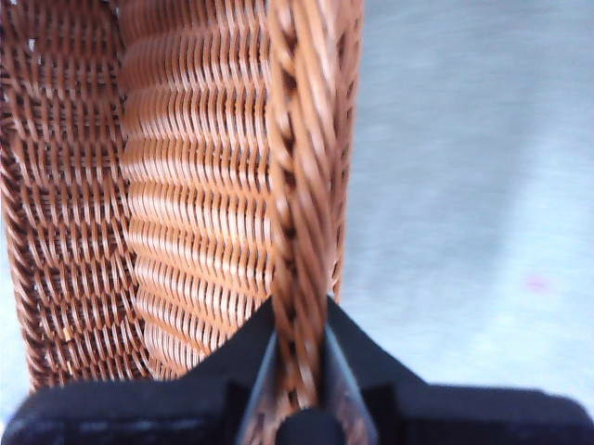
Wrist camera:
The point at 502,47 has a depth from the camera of 22 cm.
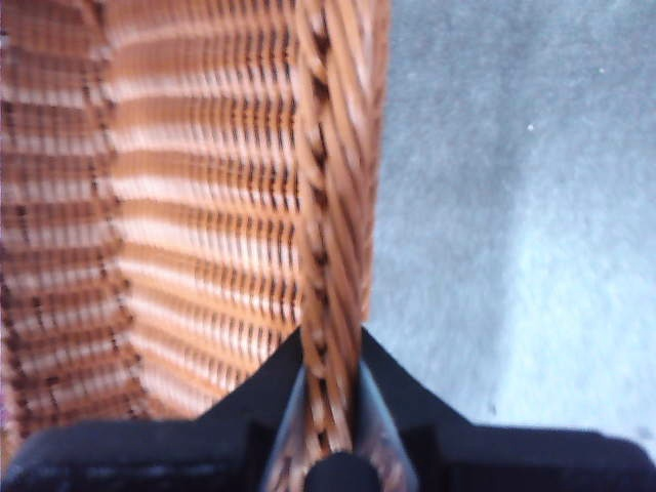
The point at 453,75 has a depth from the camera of 16 cm.
